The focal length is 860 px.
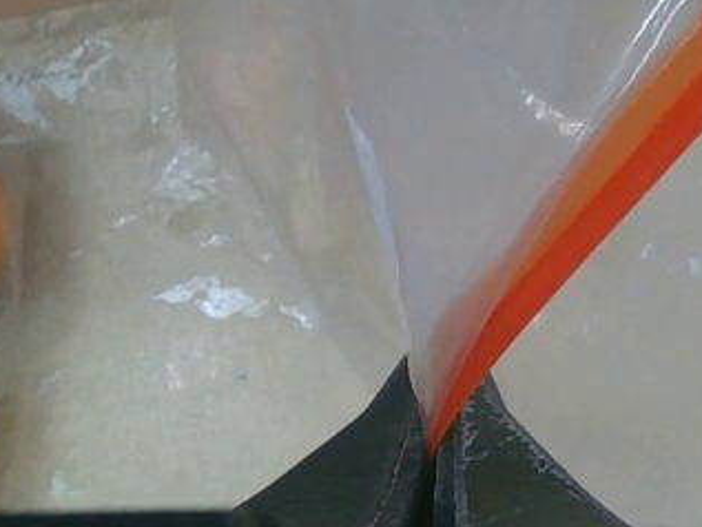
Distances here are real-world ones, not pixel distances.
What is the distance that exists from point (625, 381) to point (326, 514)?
0.949ft

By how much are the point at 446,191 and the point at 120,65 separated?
0.473 feet

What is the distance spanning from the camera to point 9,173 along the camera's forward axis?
1.104 ft

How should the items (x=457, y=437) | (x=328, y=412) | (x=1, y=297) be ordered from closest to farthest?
(x=457, y=437)
(x=1, y=297)
(x=328, y=412)

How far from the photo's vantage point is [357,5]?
33.0 centimetres

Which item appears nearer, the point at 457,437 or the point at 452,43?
the point at 457,437

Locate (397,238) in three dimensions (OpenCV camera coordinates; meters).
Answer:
(0.018, -0.010, 0.328)

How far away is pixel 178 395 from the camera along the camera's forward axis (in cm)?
35.4

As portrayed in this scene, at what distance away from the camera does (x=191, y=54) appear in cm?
36.1

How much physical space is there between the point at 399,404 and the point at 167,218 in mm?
260

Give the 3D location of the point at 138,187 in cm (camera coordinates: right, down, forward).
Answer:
(-8.3, -3.1, 35.9)

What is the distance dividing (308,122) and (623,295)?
145mm

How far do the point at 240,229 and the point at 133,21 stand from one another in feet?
0.316

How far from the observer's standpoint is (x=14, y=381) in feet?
1.173

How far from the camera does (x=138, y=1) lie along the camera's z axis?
0.364 metres

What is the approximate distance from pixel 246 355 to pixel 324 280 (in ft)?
0.139

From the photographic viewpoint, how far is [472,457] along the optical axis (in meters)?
0.093

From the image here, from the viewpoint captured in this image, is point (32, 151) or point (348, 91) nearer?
point (348, 91)

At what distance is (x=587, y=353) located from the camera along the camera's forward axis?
34.5 centimetres

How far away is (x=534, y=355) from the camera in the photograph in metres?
0.347

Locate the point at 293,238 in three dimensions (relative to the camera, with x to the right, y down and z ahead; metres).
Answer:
(-0.022, -0.010, 0.352)

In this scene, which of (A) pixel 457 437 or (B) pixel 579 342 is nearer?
(A) pixel 457 437

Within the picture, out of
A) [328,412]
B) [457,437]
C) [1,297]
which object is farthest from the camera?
[328,412]
